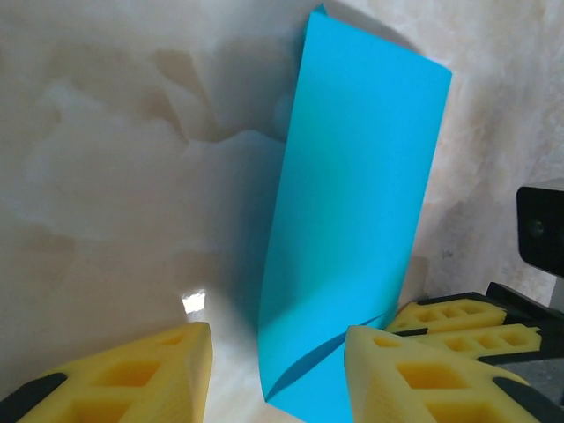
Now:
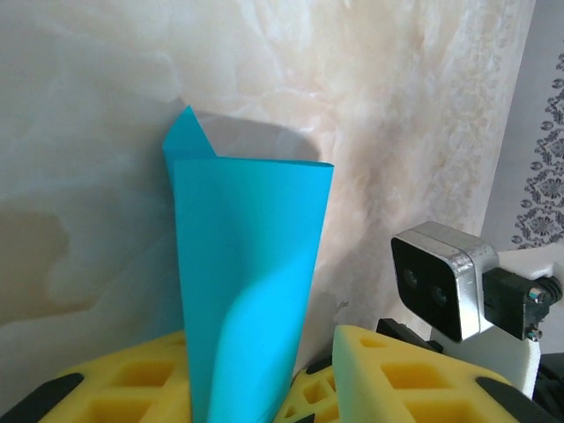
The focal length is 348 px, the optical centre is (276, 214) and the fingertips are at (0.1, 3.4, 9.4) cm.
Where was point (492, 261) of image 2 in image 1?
out of view
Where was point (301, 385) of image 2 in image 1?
[413, 311]
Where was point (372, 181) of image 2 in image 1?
[486, 136]
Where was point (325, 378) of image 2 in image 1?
[437, 309]
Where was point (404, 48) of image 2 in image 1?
[527, 16]
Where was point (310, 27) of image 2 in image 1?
out of view
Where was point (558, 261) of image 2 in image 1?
out of view
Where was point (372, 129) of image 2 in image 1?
[491, 87]
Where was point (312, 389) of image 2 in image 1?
[423, 314]
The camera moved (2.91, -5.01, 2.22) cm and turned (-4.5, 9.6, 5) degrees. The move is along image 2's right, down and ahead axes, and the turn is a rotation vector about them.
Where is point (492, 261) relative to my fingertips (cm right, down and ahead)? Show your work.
In image 1: out of view, so can't triangulate
Depth by eye ≈ 13.6 cm
Right of the camera ≈ 8.6 cm
Down from the camera ≈ 1.9 cm
Offset = (right, down, depth) - fingertips = (8.6, 1.9, 13.6) - (0.1, 3.4, 9.4) = (8.5, -1.5, 4.2) cm
Is that point where the fingertips would close? no
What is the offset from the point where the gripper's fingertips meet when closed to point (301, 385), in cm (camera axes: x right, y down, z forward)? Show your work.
In image 1: (413, 311)
Lens distortion: small
With the camera's turn undone = (413, 311) rotated by (4.5, -9.6, -5) degrees = (354, 269)
Shift in y = 269 - 385 = -116 px
Pixels from centre = 269 - 214 = 55 px
Depth = (focal length · move down - pixels from centre · move ahead) / shift = (348 · (-5.01) - 55 · 2.22) / (-116) = (-1743.48 - 122.1) / (-116) = -1865.58 / (-116) = 16.1 cm
Right of the camera = (x - centre x) · depth / focal length = (301 - 276) · 16.1 / 348 = 1.2 cm
Down from the camera = (y - centre y) · depth / focal length = (385 - 214) · 16.1 / 348 = 7.9 cm
Offset = (right, down, depth) - fingertips = (1.2, 7.9, 16.1) - (0.1, 3.4, 9.4) = (1.1, 4.5, 6.7) cm
Is that point where the fingertips would close? no
